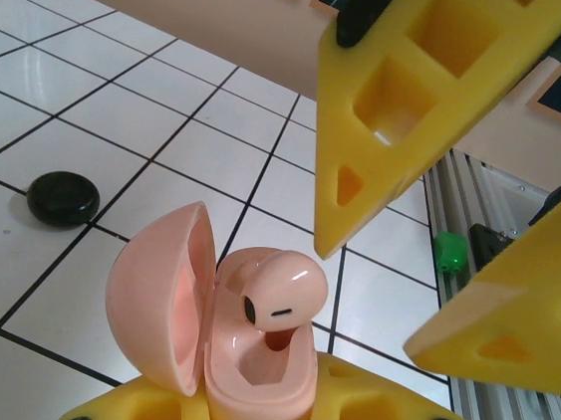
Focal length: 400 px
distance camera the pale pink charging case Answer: 0.079 m
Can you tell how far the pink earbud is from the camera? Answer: 0.067 m
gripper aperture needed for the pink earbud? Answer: 0.016 m
